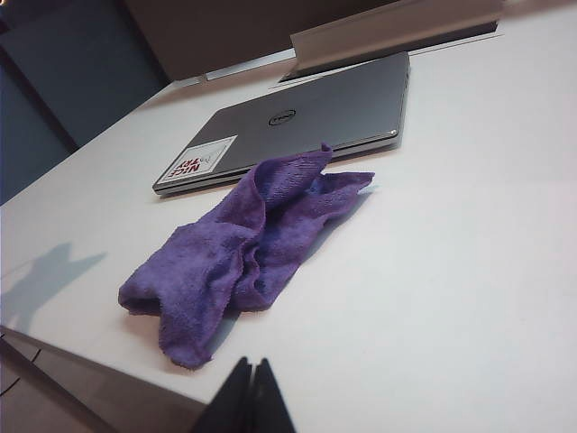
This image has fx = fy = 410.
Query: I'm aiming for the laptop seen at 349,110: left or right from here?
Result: Right.
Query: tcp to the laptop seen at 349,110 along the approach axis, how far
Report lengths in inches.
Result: 16.6 inches.
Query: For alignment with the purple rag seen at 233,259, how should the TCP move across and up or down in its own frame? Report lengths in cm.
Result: 4.3 centimetres to the left, 11.6 centimetres down.
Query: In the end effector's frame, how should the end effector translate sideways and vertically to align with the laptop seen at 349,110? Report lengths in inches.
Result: 2.6 inches to the right, 2.7 inches down.
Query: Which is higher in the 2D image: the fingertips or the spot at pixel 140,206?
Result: The spot at pixel 140,206.
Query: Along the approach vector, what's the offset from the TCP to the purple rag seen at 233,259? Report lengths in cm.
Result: 19.3 centimetres.
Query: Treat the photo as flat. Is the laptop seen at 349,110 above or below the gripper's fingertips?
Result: Above.
